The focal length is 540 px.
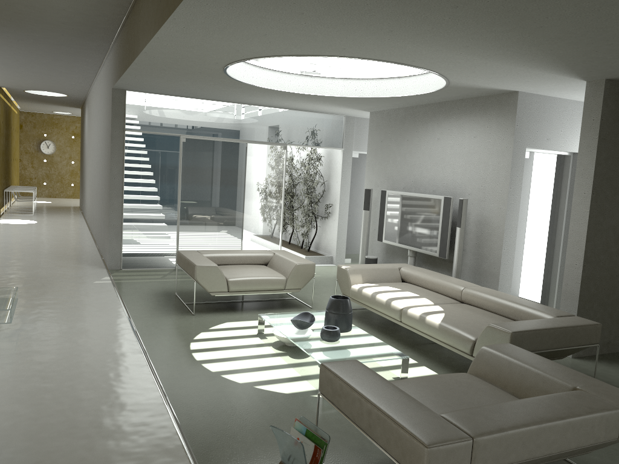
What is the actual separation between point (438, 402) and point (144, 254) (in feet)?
20.7

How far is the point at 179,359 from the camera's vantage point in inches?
181

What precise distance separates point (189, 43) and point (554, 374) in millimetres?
3789

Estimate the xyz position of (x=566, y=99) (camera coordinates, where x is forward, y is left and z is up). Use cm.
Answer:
(626, -300, 155)

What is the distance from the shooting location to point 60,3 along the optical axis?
5798mm

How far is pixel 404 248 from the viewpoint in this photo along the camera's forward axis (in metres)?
7.85

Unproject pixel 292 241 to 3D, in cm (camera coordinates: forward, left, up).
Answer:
(1156, 36, -20)

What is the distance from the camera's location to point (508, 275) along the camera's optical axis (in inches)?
245

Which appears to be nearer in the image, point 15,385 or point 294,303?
point 15,385

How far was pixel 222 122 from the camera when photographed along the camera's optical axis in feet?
28.2

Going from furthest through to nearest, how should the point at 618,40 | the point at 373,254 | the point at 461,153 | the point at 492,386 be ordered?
1. the point at 373,254
2. the point at 461,153
3. the point at 618,40
4. the point at 492,386

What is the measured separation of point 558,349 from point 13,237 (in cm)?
1017

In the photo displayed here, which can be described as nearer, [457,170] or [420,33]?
[420,33]

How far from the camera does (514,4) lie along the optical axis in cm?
310

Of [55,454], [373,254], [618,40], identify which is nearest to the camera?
[55,454]

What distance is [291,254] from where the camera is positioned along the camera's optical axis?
7002 millimetres

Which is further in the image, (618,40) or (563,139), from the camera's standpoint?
(563,139)

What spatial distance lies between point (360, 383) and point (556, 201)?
4.88m

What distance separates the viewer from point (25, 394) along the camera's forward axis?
3.73 metres

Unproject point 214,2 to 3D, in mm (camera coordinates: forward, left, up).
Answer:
(3429, 609, 1467)

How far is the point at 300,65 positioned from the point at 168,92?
2.30 m

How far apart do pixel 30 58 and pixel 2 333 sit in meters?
6.14

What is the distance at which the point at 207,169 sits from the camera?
8.55m
